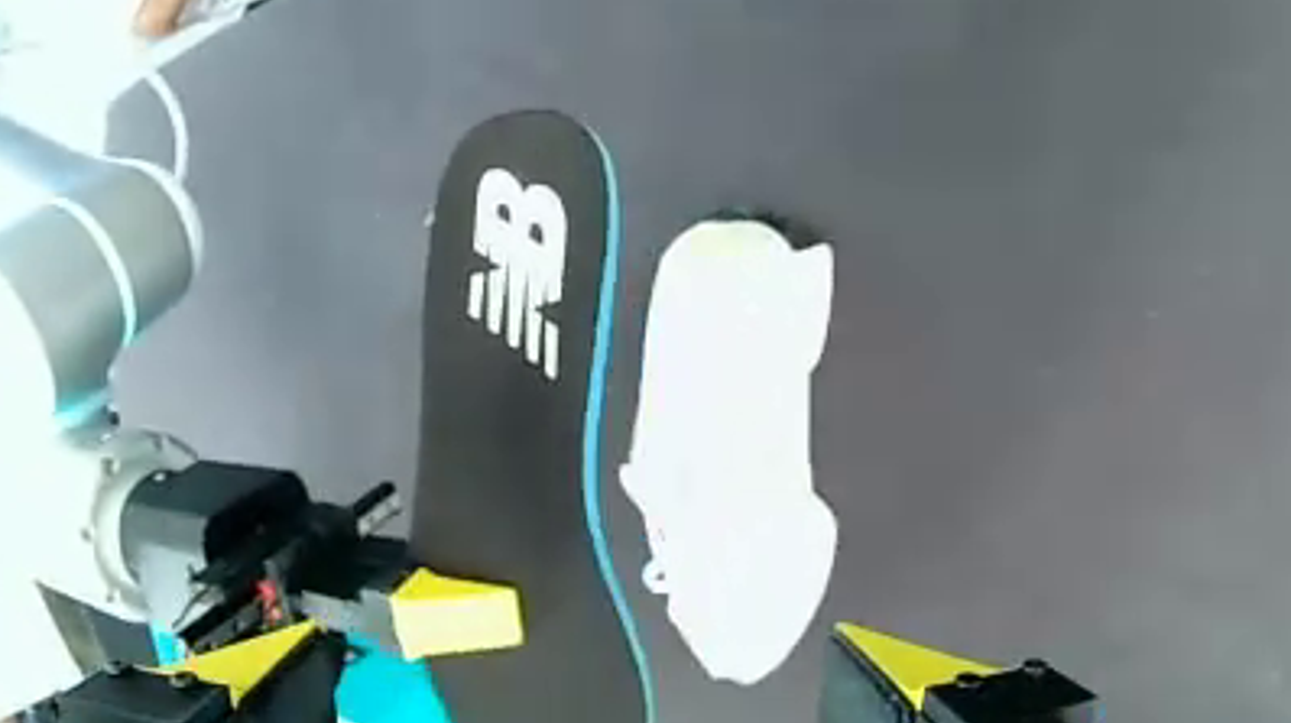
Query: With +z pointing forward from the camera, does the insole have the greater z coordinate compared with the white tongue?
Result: no
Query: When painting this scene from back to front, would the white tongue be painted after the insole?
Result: no
